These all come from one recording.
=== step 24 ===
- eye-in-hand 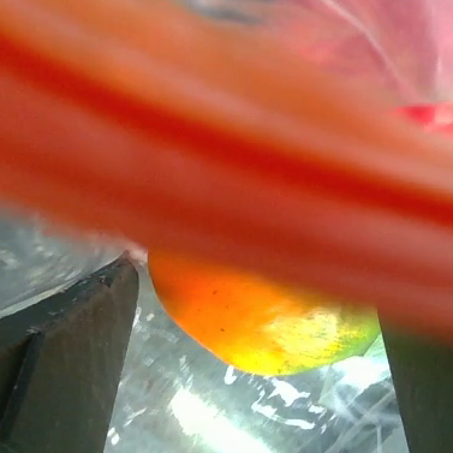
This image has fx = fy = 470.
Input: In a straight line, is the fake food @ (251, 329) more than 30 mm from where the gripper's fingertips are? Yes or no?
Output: no
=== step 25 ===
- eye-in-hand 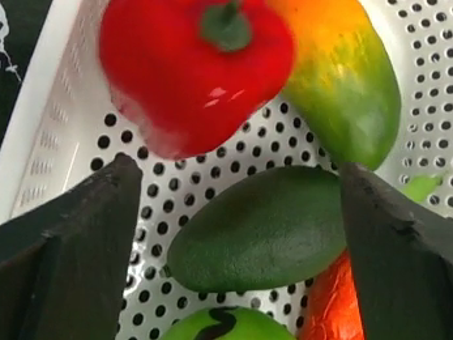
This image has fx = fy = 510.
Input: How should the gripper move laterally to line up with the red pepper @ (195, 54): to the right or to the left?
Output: left
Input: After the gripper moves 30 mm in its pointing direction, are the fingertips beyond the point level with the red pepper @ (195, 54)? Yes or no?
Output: no
